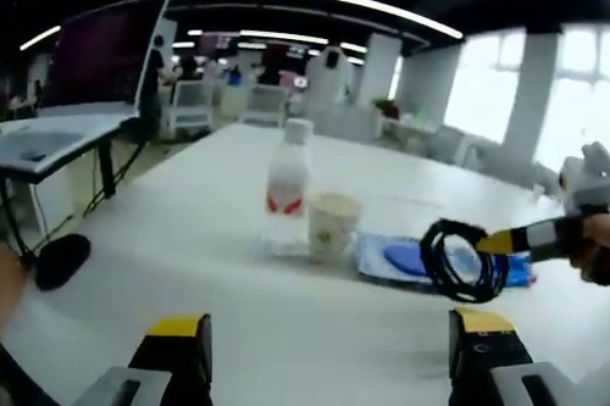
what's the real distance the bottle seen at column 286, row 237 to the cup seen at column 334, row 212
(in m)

Close to 0.072 meters.

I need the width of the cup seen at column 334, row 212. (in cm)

It's about 6.1 centimeters across.

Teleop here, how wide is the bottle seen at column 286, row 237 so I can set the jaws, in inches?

About 1.9 inches, judging by the image.

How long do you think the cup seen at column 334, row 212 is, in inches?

Around 3.8 inches, longest side.

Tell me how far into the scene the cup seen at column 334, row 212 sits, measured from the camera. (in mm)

It's 337 millimeters away.

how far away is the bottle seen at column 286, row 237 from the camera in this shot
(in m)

Close to 0.336 meters.

